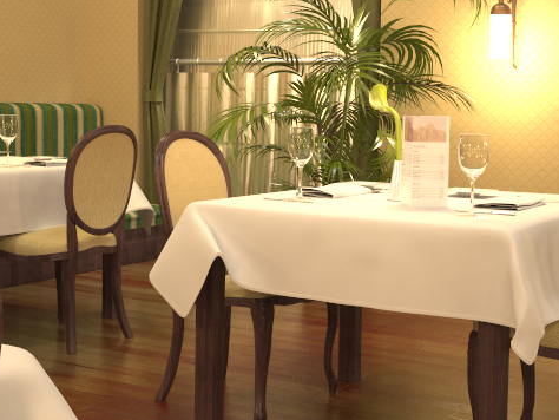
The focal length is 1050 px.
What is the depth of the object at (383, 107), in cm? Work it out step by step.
Endpoints: (375, 83), (398, 200)
Physical size ≈ 38.6 cm
Apparent size = √((398 - 375)² + (200 - 83)²) = 119 px
Depth = focal length × physical size / apparent size = 1050 × 38.6 / 119 = 340.6 cm
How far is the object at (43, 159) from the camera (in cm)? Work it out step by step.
Endpoints: (19, 159), (67, 159)
Physical size ≈ 22.9 cm
Apparent size = 67 - 19 = 48 px
Depth = focal length × physical size / apparent size = 1050 × 22.9 / 48 = 500.9 cm
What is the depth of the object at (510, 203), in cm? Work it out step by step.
Endpoints: (475, 203), (544, 204)
Physical size ≈ 21.4 cm
Apparent size = √((544 - 475)² + (204 - 203)²) = 69 px
Depth = focal length × physical size / apparent size = 1050 × 21.4 / 69 = 325.7 cm
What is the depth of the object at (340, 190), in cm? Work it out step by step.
Endpoints: (301, 192), (370, 189)
Physical size ≈ 23.3 cm
Apparent size = √((370 - 301)² + (192 - 189)²) = 69 px
Depth = focal length × physical size / apparent size = 1050 × 23.3 / 69 = 354.6 cm
